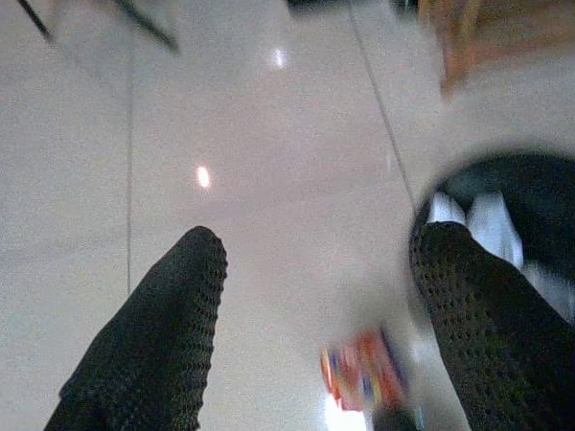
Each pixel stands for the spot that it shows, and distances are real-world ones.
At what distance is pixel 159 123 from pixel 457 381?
854 mm

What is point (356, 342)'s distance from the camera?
606 mm

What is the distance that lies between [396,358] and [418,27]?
0.65 meters

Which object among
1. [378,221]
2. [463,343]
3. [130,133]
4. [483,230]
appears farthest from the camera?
[130,133]

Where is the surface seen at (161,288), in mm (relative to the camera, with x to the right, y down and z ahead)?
(-22, 13, 70)

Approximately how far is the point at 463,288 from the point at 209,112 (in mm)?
814

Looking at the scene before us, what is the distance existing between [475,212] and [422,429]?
331 mm

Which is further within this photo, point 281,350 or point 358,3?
point 358,3

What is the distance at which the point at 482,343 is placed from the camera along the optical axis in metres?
0.07

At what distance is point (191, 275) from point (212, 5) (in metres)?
0.98

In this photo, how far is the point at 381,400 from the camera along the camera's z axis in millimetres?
565

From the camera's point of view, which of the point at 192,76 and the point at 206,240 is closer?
the point at 206,240

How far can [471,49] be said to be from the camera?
2.550 feet

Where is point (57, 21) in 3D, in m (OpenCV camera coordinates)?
(-0.561, -0.473, 0.967)

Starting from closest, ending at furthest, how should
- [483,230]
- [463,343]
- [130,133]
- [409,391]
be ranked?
[463,343] < [483,230] < [409,391] < [130,133]

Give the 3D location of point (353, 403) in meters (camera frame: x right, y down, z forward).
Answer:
(0.095, 0.273, 0.569)

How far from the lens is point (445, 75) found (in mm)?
771

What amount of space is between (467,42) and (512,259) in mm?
452

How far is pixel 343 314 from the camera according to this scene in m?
0.64

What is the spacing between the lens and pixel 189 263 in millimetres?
79

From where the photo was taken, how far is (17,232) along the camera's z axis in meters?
0.82

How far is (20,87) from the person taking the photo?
93.0 cm

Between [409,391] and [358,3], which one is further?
[358,3]
